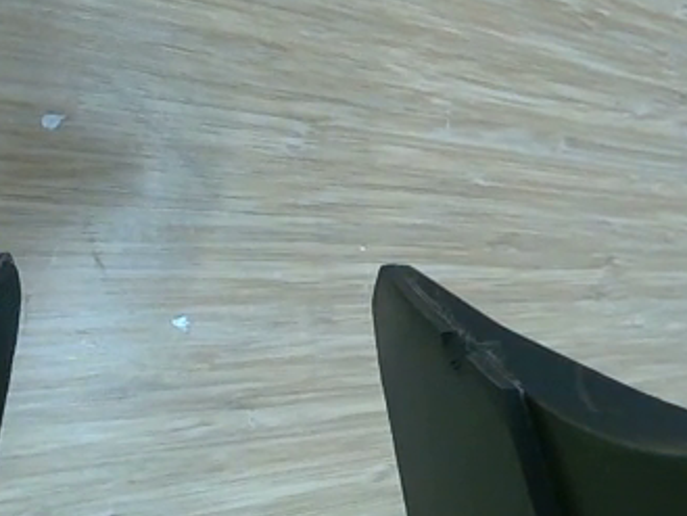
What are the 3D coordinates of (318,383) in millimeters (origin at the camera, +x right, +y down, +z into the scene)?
(-8, 34, 232)

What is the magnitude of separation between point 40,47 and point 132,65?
21 mm

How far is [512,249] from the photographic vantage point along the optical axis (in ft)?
0.89

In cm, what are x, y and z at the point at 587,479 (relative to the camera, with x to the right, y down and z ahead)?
(2.0, 1.8, 7.5)

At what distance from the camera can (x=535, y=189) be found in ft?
0.88

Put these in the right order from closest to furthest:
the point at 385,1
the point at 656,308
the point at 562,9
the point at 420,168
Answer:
1. the point at 385,1
2. the point at 420,168
3. the point at 562,9
4. the point at 656,308

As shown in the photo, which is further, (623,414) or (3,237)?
(3,237)

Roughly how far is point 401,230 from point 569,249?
0.08 meters

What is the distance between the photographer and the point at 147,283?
0.19 meters

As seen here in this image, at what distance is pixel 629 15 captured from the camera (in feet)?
0.91

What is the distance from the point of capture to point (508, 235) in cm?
26.6

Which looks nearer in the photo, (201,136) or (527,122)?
(201,136)

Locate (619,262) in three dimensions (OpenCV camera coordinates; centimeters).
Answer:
(9.7, 0.1, 31.1)

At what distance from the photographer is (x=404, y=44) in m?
0.22

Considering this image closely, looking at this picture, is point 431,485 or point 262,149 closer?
point 431,485

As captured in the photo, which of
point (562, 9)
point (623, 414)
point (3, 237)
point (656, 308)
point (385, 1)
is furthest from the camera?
point (656, 308)

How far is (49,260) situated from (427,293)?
0.09 metres

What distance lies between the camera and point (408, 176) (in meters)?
0.23

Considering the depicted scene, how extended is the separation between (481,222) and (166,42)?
121mm

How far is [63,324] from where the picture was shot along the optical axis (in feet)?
0.58

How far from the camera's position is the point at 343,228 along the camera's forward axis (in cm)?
22.2

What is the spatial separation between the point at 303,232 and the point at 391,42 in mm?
55

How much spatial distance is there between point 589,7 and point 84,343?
185 mm
